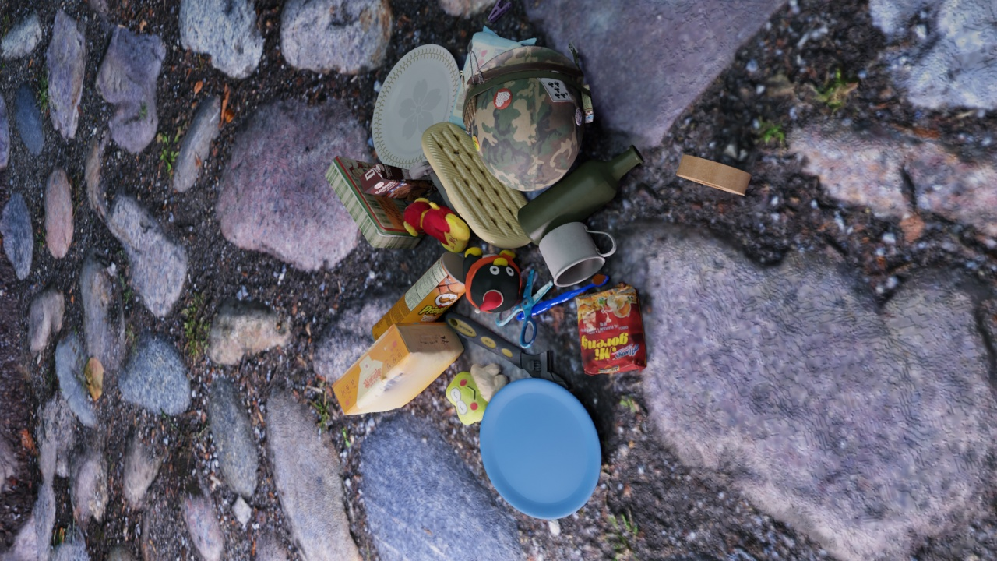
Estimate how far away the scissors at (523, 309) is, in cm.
116.7
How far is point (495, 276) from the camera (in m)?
1.113
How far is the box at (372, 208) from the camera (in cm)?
133.6
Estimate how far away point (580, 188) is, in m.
1.056
